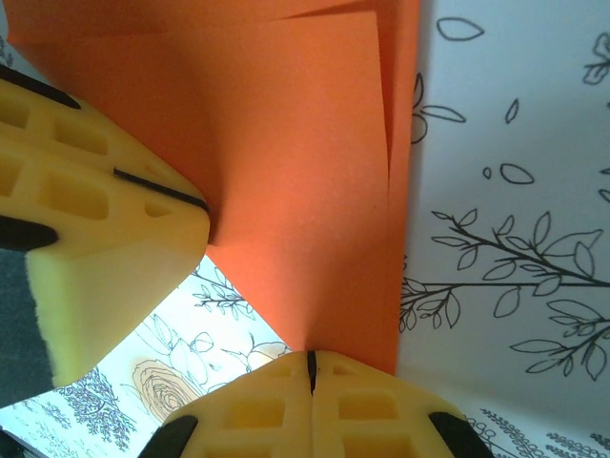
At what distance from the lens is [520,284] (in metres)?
0.065

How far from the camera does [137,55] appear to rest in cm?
7.8

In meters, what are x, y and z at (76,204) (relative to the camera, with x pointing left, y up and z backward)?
(0.042, 0.004, -0.066)

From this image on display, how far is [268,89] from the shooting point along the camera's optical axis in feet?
0.226

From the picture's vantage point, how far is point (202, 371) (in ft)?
0.386

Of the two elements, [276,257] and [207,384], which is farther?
[207,384]

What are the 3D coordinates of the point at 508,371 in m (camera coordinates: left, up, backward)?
(-0.039, -0.028, -0.072)

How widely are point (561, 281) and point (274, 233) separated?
0.177 ft

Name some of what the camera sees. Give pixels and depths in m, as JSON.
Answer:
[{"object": "paper", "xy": [305, 162], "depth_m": 0.071}]

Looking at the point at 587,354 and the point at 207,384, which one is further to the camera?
the point at 207,384

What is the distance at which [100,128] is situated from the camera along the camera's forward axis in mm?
80

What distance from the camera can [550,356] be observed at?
0.068m

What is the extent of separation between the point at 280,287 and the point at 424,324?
0.107 ft

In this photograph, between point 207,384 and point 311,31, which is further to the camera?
point 207,384

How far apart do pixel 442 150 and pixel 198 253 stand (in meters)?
0.056

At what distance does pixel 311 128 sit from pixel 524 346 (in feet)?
0.187

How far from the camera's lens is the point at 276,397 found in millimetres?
70

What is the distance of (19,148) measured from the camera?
6.1 cm
